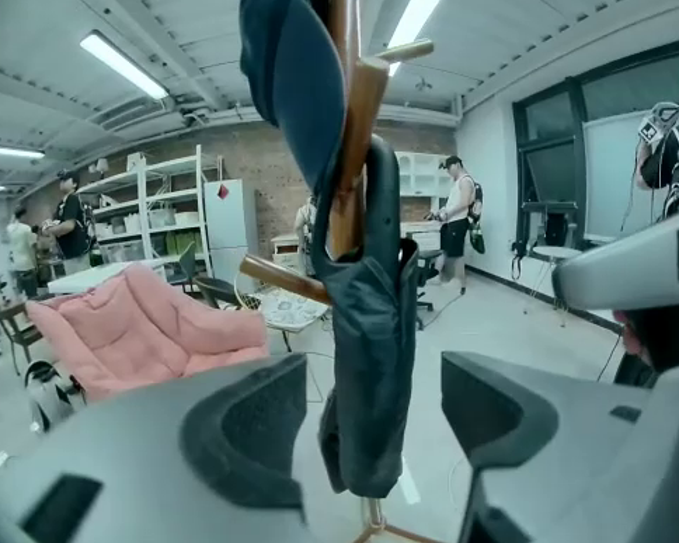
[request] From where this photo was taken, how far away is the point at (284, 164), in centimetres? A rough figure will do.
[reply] 275 cm
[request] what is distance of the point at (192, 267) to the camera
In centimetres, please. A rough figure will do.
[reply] 224 cm
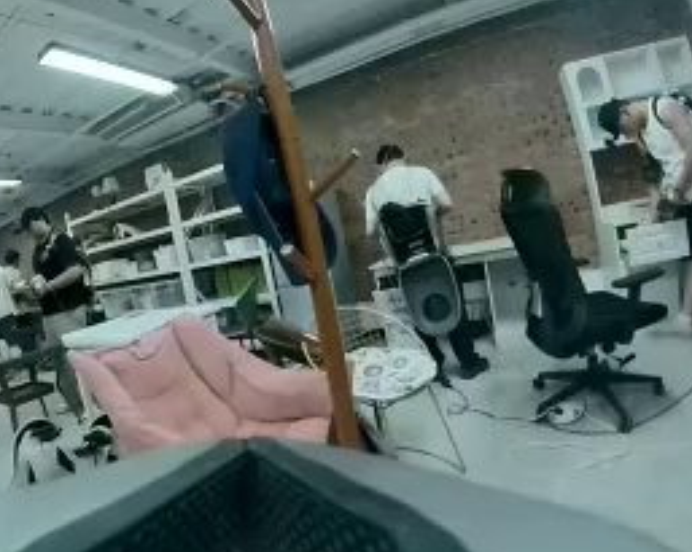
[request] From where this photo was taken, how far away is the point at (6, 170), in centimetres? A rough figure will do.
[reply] 348 cm
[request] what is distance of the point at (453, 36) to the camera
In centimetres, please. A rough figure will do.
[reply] 302 cm
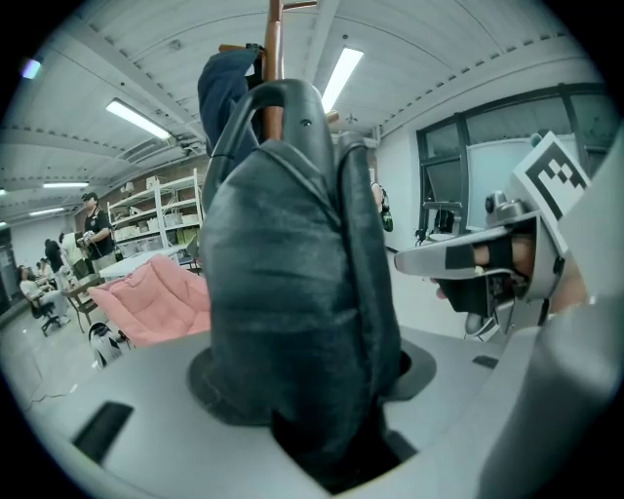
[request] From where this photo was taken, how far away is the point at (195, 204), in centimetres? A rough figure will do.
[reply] 220 cm
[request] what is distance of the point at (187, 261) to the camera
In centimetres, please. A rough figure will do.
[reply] 193 cm
